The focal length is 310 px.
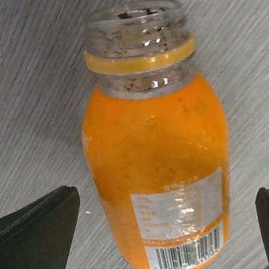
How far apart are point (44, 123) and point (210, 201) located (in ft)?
0.307

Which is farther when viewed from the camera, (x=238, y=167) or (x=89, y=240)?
(x=89, y=240)

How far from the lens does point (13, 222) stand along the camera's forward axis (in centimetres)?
10.2

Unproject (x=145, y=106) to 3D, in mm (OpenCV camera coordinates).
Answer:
(4, -10, 108)

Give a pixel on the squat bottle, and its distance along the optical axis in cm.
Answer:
[156, 168], 10.9 cm

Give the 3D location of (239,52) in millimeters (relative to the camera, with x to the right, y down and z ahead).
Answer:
(53, -41, 152)

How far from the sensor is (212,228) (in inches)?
5.11

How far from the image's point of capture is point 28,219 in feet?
0.345

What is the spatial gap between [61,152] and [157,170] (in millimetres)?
81

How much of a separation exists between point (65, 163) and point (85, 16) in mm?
80

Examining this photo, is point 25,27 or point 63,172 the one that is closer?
point 25,27

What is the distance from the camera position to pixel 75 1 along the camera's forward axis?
13.6cm

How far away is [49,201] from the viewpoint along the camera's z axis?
4.98 inches

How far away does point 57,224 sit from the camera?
0.406 ft

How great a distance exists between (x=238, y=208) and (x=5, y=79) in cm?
16.6

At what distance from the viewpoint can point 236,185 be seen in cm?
20.0

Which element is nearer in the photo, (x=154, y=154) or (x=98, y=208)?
(x=154, y=154)

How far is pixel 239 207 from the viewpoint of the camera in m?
0.212
